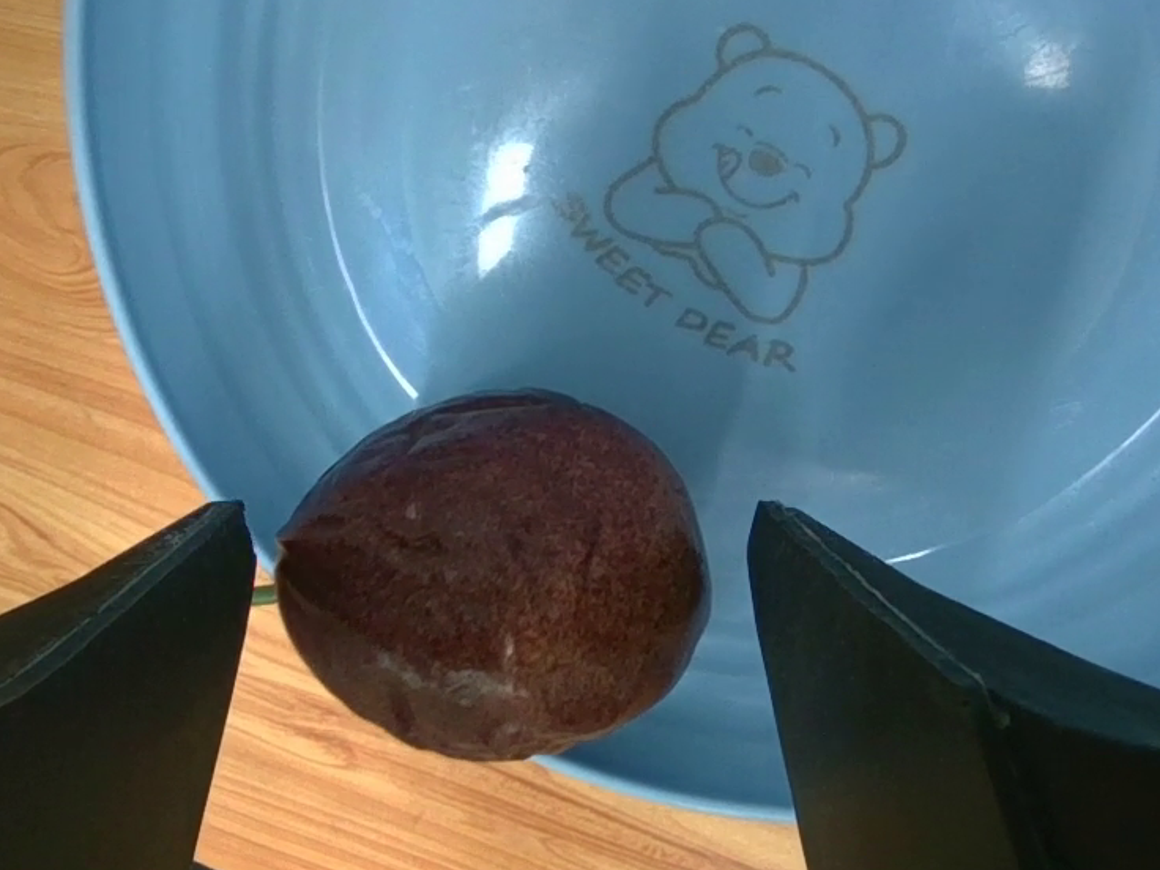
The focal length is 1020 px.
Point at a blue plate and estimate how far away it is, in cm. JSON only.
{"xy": [1044, 393], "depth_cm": 14.7}
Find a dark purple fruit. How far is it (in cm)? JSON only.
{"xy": [500, 615], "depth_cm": 13.1}
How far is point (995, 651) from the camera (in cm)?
9.0
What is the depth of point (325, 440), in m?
0.18
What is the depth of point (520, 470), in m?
0.14
